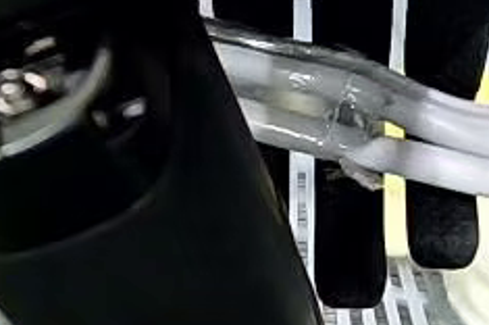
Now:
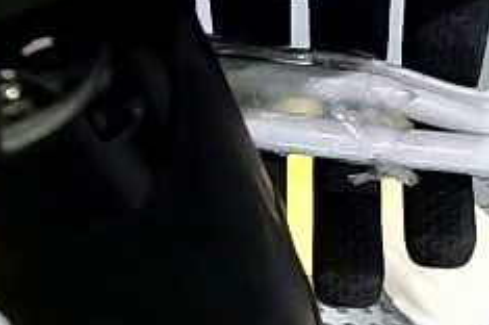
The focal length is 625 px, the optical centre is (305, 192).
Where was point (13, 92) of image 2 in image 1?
on the gripper
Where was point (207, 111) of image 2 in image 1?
on the gripper
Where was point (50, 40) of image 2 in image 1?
on the gripper
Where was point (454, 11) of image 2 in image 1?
on the gripper
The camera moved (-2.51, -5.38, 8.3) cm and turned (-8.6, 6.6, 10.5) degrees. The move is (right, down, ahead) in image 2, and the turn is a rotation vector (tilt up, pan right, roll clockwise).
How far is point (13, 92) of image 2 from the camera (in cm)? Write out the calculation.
Same point in image 1: it moves with the camera, so can't triangulate
Estimated depth ≈ 4.7 cm
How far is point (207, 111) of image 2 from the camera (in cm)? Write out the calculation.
Same point in image 1: it moves with the camera, so can't triangulate
Estimated depth ≈ 5.6 cm
